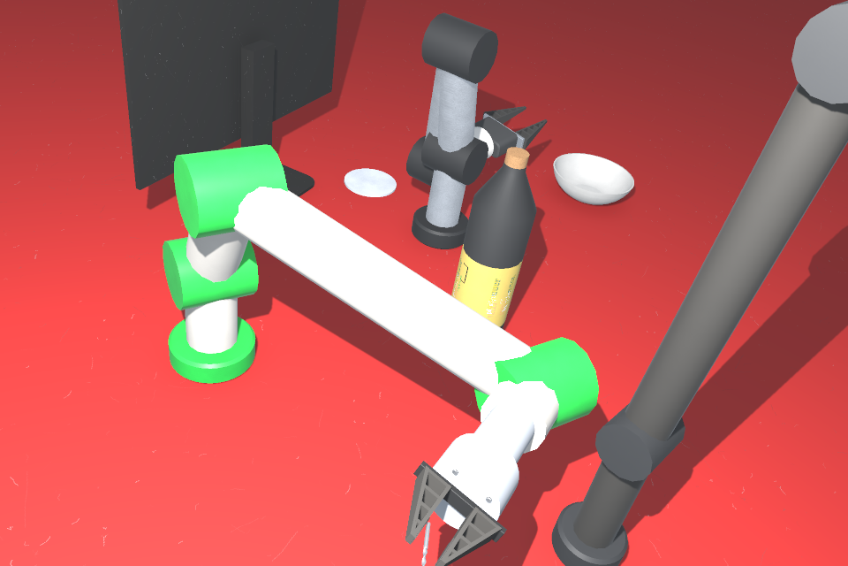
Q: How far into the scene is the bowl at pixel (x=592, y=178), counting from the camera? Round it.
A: 158 centimeters
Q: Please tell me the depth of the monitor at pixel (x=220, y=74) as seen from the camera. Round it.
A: 115 centimeters
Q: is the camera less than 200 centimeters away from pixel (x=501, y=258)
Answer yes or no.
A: Yes
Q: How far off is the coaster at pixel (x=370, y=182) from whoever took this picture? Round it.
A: 144 centimeters
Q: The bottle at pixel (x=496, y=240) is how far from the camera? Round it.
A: 98 centimeters
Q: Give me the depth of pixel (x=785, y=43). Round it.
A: 273 centimeters
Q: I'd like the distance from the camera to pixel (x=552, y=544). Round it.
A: 85 centimeters
